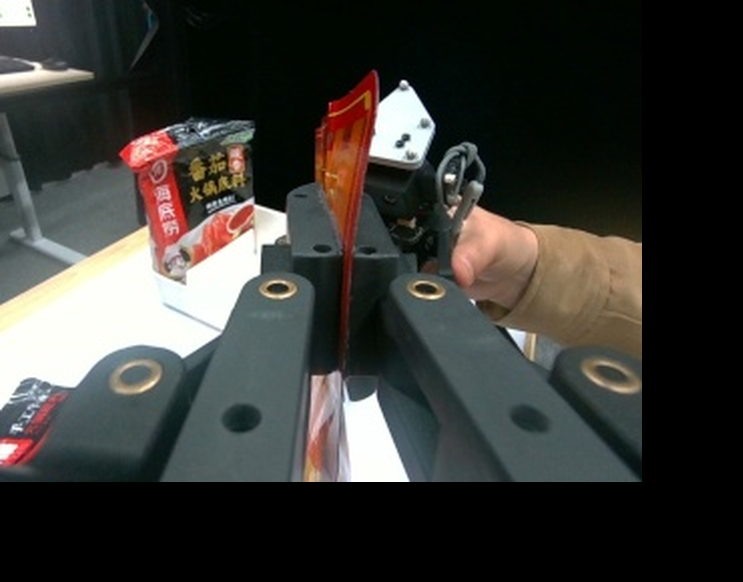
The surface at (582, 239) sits 33 cm from the camera.
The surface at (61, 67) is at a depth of 135 cm.
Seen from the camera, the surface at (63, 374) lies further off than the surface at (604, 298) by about 10 cm.
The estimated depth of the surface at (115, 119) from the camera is 248 cm.
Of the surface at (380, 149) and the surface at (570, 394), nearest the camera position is the surface at (570, 394).
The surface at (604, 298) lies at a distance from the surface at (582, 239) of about 4 cm.
